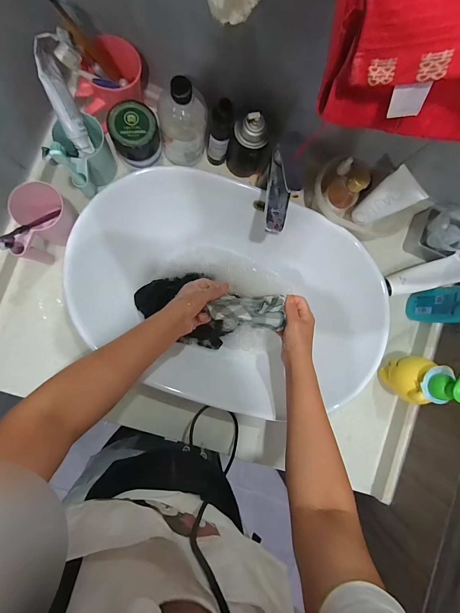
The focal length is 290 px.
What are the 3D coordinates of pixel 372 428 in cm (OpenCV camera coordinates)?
(29.1, 24.9, 59.4)

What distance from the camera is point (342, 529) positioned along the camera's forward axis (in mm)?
325

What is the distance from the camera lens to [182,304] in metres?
0.44

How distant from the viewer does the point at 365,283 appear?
1.845 ft

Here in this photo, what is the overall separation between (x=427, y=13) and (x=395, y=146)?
339mm

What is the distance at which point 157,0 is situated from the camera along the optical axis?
0.40 metres

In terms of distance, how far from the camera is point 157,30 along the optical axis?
1.419ft

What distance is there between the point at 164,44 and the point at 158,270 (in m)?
0.36

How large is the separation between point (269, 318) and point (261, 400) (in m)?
0.16

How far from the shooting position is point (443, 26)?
20.7 cm

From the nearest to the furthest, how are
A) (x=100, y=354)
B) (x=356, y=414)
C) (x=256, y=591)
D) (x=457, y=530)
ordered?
(x=256, y=591), (x=100, y=354), (x=457, y=530), (x=356, y=414)

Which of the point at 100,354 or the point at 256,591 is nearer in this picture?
the point at 256,591

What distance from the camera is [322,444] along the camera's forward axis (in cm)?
40.4

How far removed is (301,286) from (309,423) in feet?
0.97

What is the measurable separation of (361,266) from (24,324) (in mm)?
629

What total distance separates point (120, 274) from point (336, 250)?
1.388 feet

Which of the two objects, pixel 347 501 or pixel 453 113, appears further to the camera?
pixel 347 501

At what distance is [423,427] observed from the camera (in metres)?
0.54

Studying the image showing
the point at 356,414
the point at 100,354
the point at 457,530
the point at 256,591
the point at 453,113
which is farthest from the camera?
the point at 356,414

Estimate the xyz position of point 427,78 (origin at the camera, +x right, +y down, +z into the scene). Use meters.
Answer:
(0.155, -0.180, 0.230)

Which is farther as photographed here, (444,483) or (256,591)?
(444,483)

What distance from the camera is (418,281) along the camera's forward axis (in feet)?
1.83

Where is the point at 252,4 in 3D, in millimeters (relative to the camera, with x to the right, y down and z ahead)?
(17, -233, 225)
